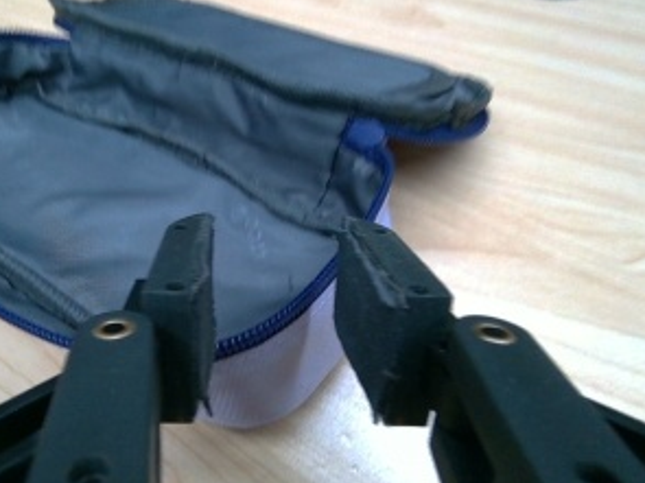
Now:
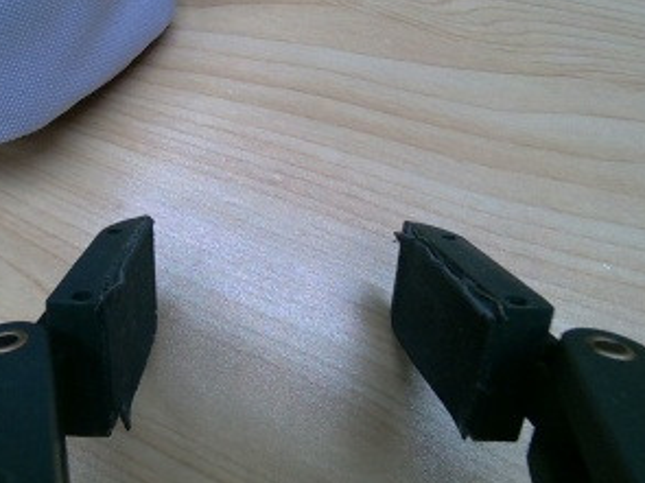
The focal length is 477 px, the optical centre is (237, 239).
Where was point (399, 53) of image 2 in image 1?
[597, 318]
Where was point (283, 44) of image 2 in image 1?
[483, 299]
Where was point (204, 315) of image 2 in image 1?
out of view
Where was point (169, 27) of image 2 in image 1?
hidden
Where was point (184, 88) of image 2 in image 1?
hidden
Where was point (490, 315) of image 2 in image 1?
on the gripper
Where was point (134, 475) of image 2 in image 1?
out of view
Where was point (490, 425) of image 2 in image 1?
on the gripper
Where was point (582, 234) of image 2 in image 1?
out of view
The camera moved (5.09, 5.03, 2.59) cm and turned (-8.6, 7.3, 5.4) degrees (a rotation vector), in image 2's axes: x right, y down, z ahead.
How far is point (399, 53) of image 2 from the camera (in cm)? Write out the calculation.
In image 1: (597, 318)
Lens distortion: small
Corrected for the turn = (597, 318) rotated by (8.6, -7.3, -5.4) degrees = (509, 214)
Disparity in y = 214 - 53 = 161 px
Pixels from centre = 214 - 239 = -25 px
Depth = (focal length * move down - pixels from centre * move ahead) / disparity = (477 * 5.03 - (-25) * 2.59) / 161 = (2399.31 - (-64.75)) / 161 = 2464.06 / 161 = 15.3 cm
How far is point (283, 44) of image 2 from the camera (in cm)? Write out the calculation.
In image 1: (483, 299)
Lens distortion: small
Corrected for the turn = (483, 299) rotated by (8.6, -7.3, -5.4) degrees = (411, 207)
Disparity in y = 207 - 44 = 163 px
Pixels from centre = 207 - 239 = -32 px
Depth = (focal length * move down - pixels from centre * move ahead) / disparity = (477 * 5.03 - (-32) * 2.59) / 163 = (2399.31 - (-82.88)) / 163 = 2482.19 / 163 = 15.2 cm
